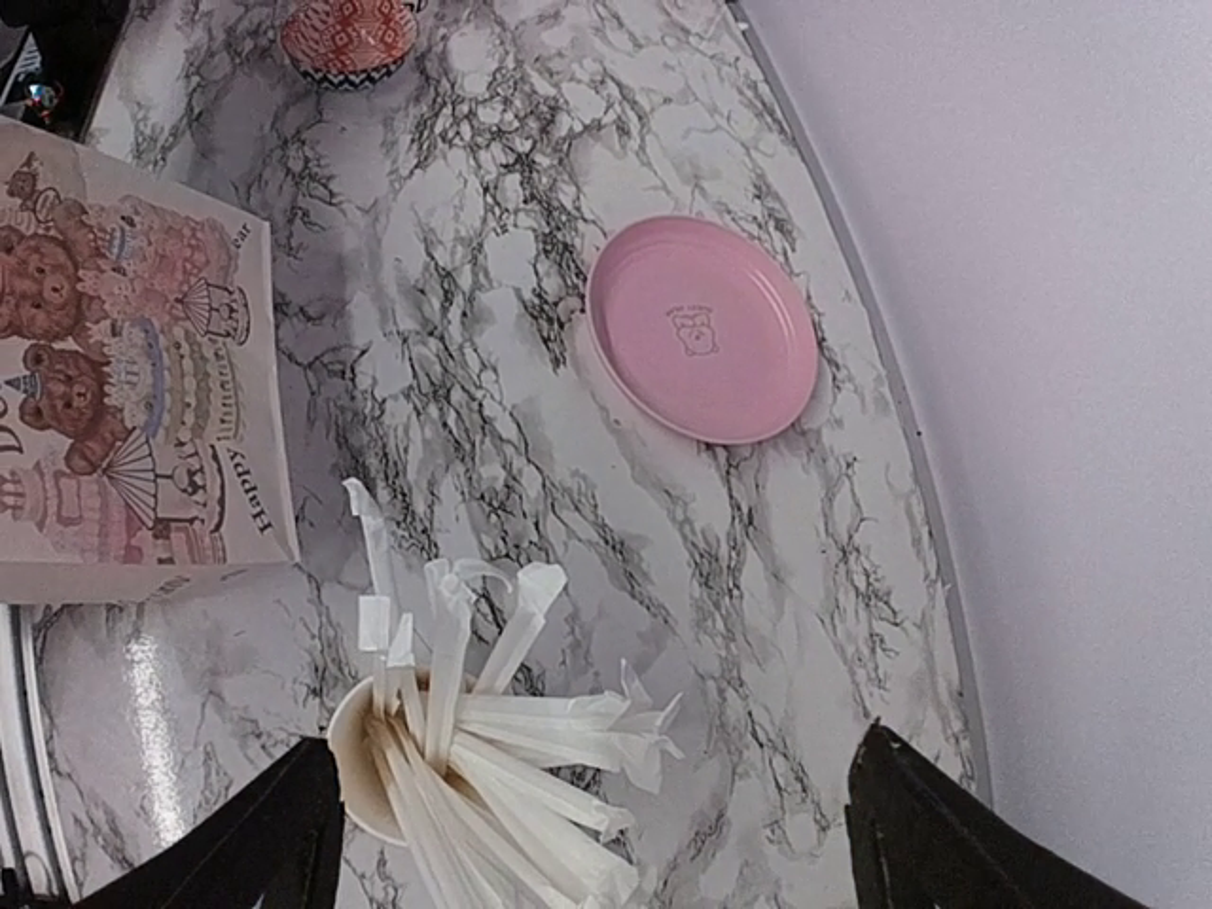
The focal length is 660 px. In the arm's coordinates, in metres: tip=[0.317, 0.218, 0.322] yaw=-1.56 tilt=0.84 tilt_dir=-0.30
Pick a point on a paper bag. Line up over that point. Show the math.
Paper bag: at (144, 487)
Going straight down, the gripper lands at: (456, 712)
Gap right in the picture ≈ -0.144 m
Gap up in the picture ≈ 0.085 m
Picture right, in the arm's axes = (cos(yaw), sin(yaw)) = (cos(-1.56), sin(-1.56)) = (0.011, -1.000)
Picture up, in the arm's axes = (-sin(yaw), cos(yaw)) = (1.000, 0.011)
Move = gap right · picture right + gap up · picture up = -0.144 · (0.011, -1.000) + 0.085 · (1.000, 0.011) = (0.083, 0.145) m
Goal = tip + move = (0.317, 0.218) + (0.083, 0.145) = (0.400, 0.363) m
Distance to move = √(0.083² + 0.145²) = 0.167 m
Lined up before the move (within 0.02 m)? 0.167 ≥ 0.02, so no
